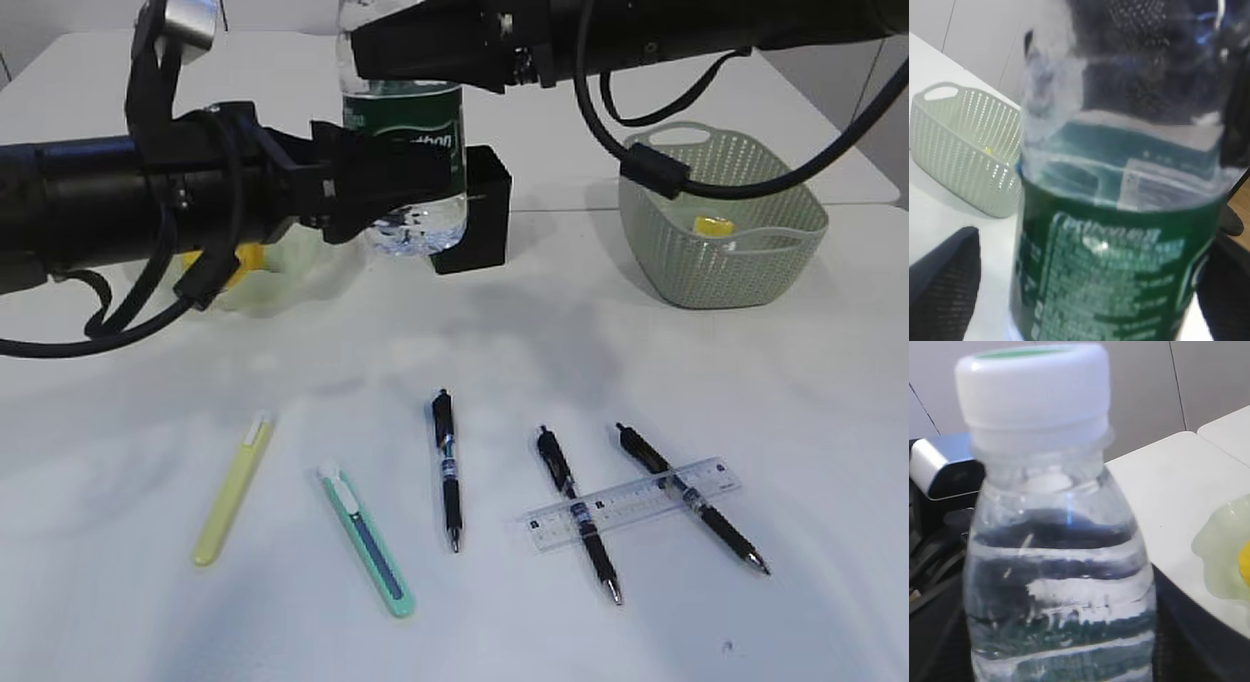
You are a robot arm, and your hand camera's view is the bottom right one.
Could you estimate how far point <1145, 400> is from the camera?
47.2 in
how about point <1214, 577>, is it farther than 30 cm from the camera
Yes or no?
yes
